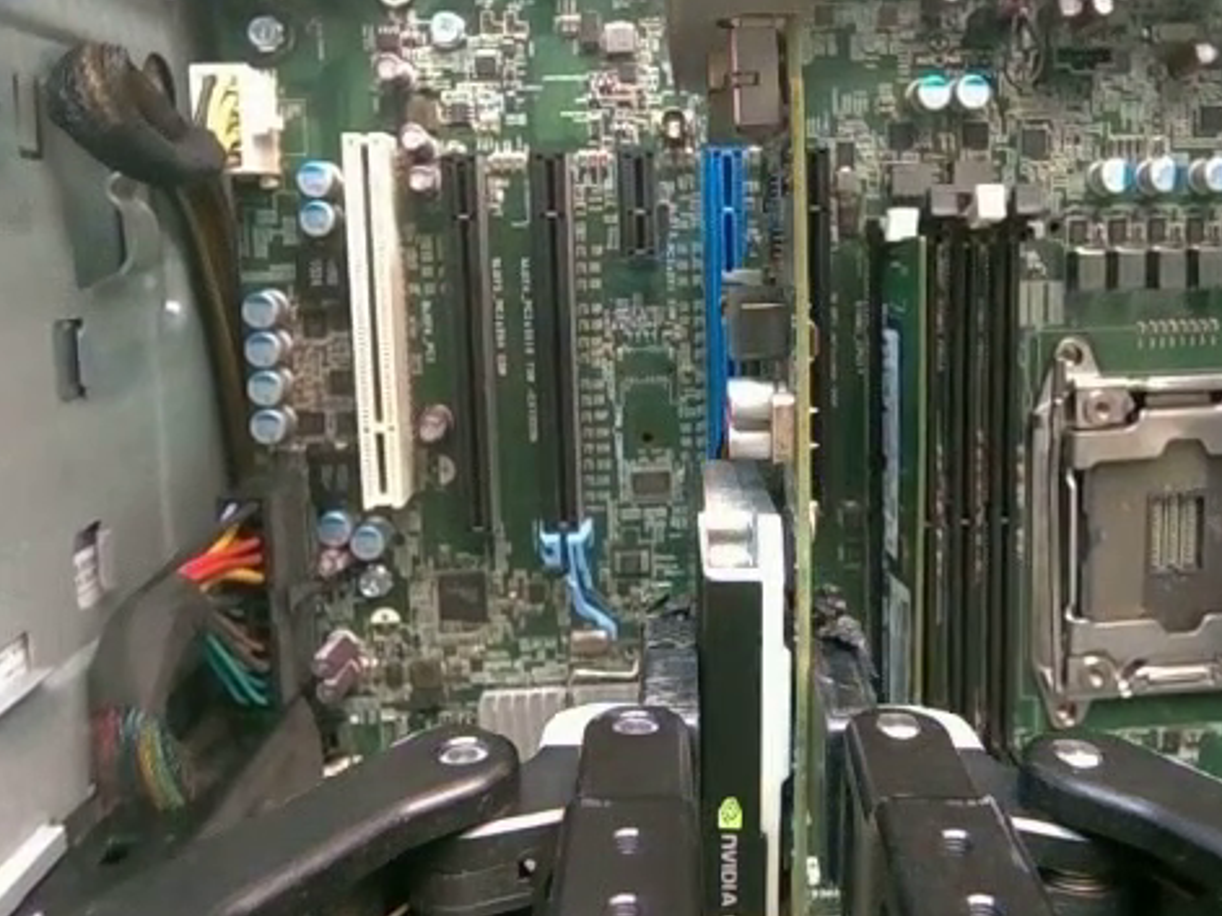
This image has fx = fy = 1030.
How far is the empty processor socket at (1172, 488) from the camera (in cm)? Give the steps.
Real size ~ 8.3 cm
Edges: (1172, 374), (1172, 691)
Size in the image = 691 - 374 = 317 px
Depth = focal length * real size / size in the image = 1030 * 8.3 / 317 = 27.0 cm
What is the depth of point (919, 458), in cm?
22.5
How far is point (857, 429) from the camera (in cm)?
25.4
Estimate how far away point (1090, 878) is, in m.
0.093
